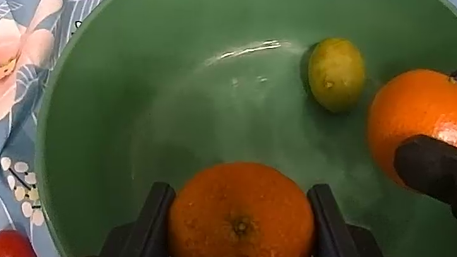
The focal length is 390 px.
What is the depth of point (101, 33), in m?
0.173
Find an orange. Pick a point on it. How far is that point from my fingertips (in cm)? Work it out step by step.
Where the fingertips would meet: pixel (244, 197), depth ~ 13.1 cm
Orange: pixel (238, 221), depth ~ 9.1 cm
Forward = object depth - fingertip depth = 9.1 - 13.1 = -4.0 cm
Right of the fingertips ~ -0.1 cm
Down from the fingertips ~ -0.4 cm
Total distance = sqrt(forward**2 + right**2 + down**2) = sqrt((-4.0)**2 + (-0.1)**2 + (-0.4)**2) = 4.0 cm
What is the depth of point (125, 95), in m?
0.194
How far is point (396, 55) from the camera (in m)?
0.211
